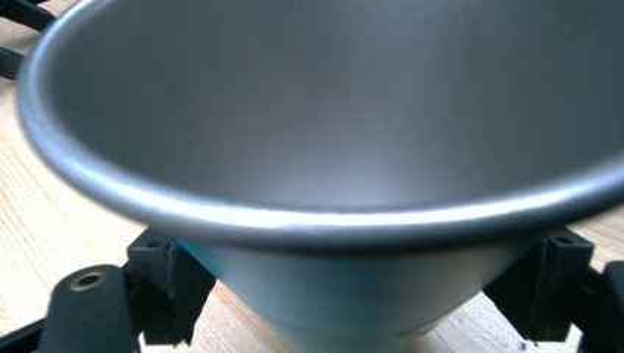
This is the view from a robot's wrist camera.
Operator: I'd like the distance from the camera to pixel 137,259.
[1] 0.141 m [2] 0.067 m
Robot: 2
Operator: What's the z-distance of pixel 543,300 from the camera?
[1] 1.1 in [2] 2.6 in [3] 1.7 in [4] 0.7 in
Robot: 2
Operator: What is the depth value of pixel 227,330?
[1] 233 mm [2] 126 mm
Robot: 2
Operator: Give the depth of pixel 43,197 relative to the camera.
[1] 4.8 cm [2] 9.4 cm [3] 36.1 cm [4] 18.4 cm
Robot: 4
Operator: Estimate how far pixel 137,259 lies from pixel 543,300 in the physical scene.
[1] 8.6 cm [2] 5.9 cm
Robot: 1
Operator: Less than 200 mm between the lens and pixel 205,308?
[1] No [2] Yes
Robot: 2
